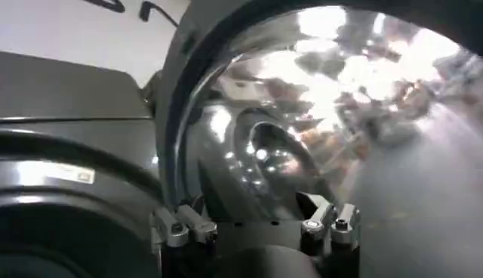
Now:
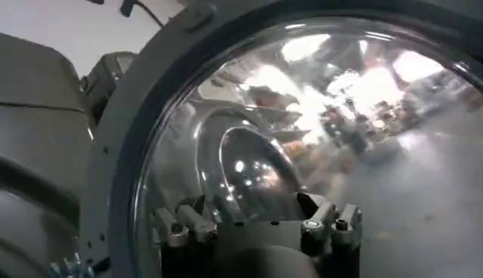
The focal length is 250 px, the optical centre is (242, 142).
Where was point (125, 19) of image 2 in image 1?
[143, 22]
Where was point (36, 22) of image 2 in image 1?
[70, 35]
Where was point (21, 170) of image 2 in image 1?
[124, 163]
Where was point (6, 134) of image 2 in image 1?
[110, 139]
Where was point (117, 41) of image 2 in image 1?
[138, 45]
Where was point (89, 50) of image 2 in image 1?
[116, 55]
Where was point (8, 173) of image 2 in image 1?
[118, 166]
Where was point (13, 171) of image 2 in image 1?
[120, 164]
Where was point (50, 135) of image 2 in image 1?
[134, 138]
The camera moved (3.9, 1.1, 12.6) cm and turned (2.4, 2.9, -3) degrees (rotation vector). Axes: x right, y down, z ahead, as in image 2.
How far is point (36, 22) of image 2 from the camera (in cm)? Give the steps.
Same point in image 1: (70, 35)
Lens distortion: small
Corrected for the turn = (70, 35) rotated by (-2.4, -2.9, 3) degrees = (60, 34)
Parallax in x = 60 - 36 = 24 px
Pixels from centre = 60 - 242 = -182 px
Depth = (focal length * move right - pixels from centre * move ahead) / parallax = (250 * 3.9 - (-182) * 12.6) / 24 = (975 - (-2293.2)) / 24 = 3268.2 / 24 = 136.2 cm
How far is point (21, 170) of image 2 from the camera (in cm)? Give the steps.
Same point in image 1: (124, 163)
Lens distortion: small
Corrected for the turn = (124, 163) rotated by (-2.4, -2.9, 3) degrees = (106, 168)
Parallax in x = 106 - 21 = 85 px
Pixels from centre = 106 - 242 = -136 px
Depth = (focal length * move right - pixels from centre * move ahead) / parallax = (250 * 3.9 - (-136) * 12.6) / 85 = (975 - (-1713.6)) / 85 = 2688.6 / 85 = 31.6 cm
